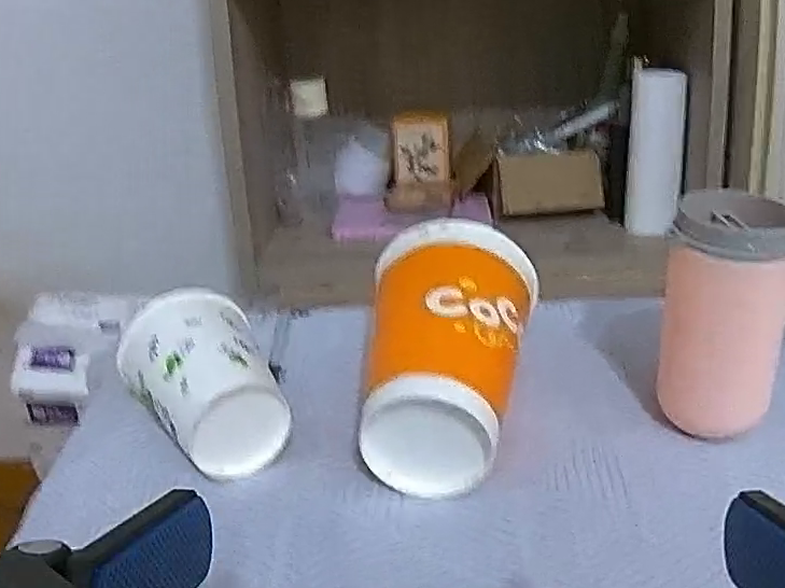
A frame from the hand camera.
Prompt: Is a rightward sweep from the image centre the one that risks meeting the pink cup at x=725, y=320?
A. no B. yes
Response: B

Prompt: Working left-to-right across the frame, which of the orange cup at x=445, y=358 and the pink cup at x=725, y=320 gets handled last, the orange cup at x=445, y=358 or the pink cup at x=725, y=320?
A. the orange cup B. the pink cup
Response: B

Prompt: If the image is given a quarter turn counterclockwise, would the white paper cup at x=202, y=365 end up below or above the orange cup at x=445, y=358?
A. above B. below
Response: B

